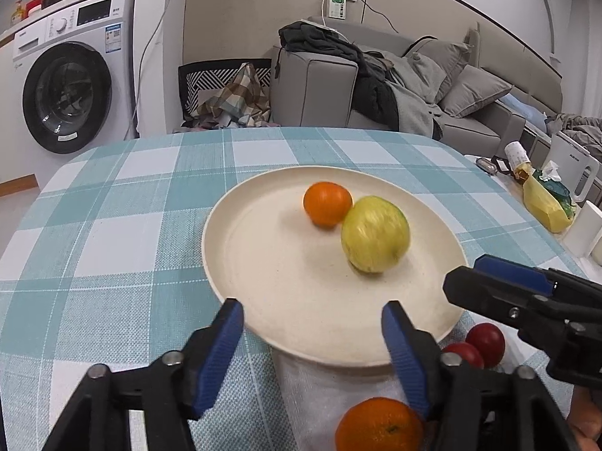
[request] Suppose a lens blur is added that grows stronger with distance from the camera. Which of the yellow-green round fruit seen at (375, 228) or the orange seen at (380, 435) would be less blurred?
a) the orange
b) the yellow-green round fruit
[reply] a
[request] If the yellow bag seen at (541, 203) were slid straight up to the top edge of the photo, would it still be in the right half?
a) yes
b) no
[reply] a
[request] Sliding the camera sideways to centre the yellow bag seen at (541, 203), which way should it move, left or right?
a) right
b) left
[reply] a
